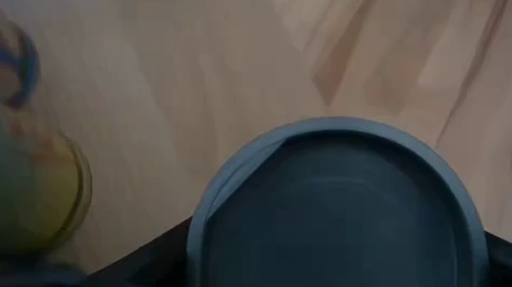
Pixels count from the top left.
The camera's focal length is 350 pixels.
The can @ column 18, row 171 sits 4.1 in from the gripper's fingertips.
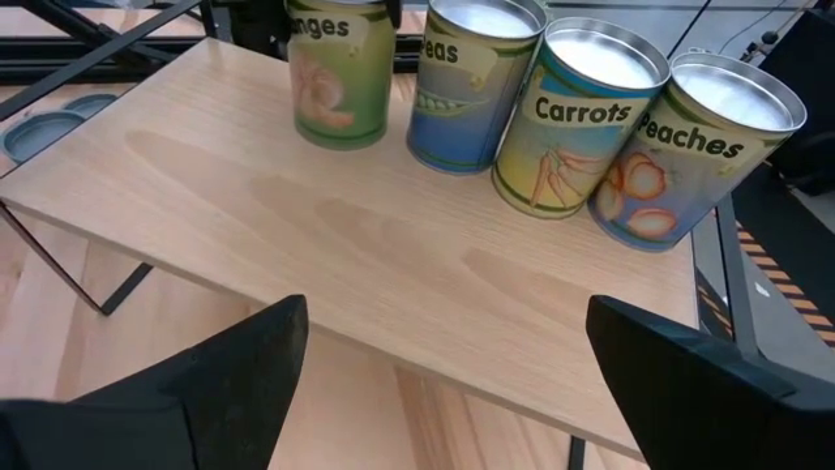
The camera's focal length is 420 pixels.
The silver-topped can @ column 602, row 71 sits 6.4 in from the gripper's fingertips.
